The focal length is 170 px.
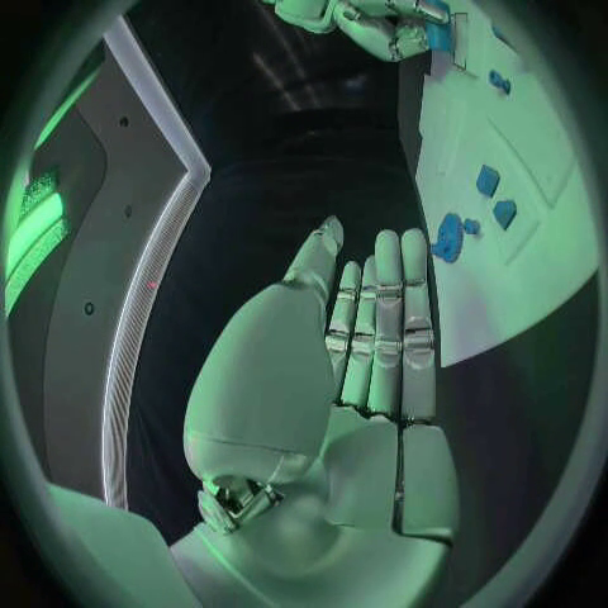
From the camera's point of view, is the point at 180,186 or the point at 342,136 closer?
the point at 342,136

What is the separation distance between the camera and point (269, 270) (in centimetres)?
86.7

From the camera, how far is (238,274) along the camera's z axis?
92.9 centimetres

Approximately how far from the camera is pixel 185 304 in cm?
102.1

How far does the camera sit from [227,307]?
888 mm

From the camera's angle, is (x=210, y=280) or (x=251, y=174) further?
(x=251, y=174)

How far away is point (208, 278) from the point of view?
3.334ft

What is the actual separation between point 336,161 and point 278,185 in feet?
1.401

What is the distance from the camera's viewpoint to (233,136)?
1306 mm

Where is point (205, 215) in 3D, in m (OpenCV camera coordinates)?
(-0.885, -0.633, 1.304)

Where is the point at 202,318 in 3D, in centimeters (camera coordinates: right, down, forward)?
(-62.7, 6.9, 93.1)

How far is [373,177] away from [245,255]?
0.849 meters

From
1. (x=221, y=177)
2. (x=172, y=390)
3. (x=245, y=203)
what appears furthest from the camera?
(x=221, y=177)

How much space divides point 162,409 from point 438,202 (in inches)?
59.93

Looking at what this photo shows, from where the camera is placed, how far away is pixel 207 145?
1426 mm

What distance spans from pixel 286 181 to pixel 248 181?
0.402 metres

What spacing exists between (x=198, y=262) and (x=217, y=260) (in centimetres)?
22.0

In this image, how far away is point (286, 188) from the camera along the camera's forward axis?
3.444 feet

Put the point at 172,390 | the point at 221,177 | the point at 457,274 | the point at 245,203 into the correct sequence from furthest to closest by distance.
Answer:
the point at 221,177 > the point at 245,203 > the point at 172,390 > the point at 457,274

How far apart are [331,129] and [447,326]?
140.5cm

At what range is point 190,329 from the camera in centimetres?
93.8

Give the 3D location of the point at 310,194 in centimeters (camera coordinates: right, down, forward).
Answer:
(3.7, -53.6, 96.0)

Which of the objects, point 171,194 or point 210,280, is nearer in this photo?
point 210,280
